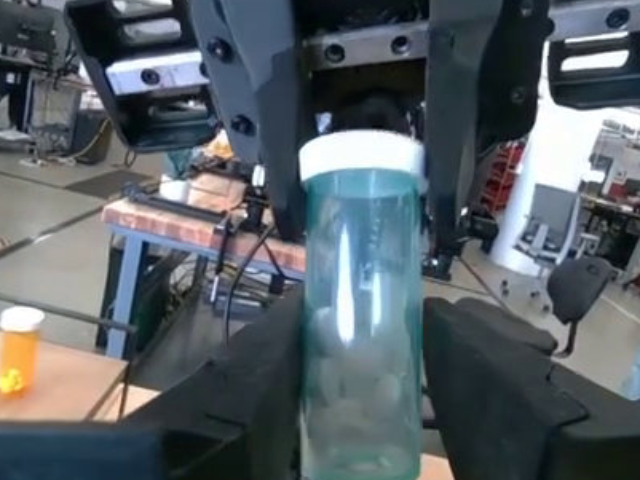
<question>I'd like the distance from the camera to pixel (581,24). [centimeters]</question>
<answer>It's about 15.7 cm away.</answer>
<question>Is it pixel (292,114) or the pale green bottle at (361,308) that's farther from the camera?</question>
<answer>Pixel (292,114) is the farther one.</answer>
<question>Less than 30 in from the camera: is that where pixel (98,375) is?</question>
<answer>Yes.</answer>
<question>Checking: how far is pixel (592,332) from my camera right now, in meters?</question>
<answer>Its depth is about 3.922 m.</answer>
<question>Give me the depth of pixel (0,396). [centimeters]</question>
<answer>The camera is 37.0 cm from pixel (0,396).</answer>
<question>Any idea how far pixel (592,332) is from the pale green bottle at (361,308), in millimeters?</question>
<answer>roughly 4401 mm</answer>
